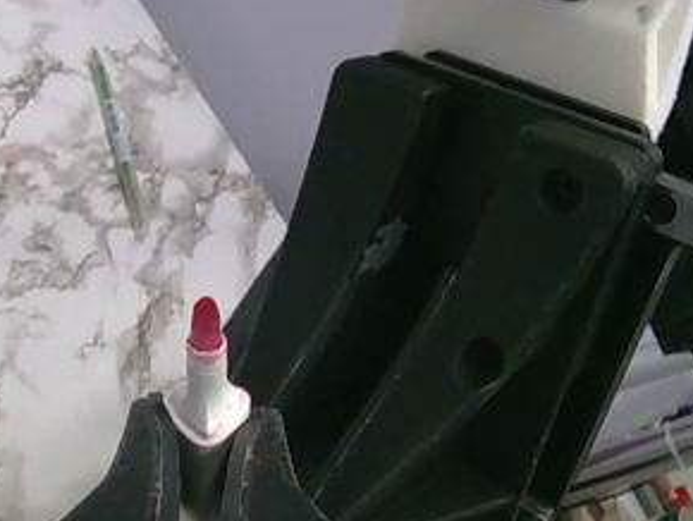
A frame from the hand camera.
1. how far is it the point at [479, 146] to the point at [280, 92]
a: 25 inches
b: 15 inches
a
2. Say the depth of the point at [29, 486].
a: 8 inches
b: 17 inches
b
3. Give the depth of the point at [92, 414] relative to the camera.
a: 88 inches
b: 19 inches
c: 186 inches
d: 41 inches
b
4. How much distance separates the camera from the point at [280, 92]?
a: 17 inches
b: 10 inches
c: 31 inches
c
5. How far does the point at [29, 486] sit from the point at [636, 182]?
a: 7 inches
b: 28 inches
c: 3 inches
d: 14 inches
d
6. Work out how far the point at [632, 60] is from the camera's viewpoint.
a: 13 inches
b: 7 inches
b
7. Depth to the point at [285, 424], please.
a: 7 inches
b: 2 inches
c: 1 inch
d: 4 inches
a
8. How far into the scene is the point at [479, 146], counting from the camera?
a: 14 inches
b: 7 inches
b
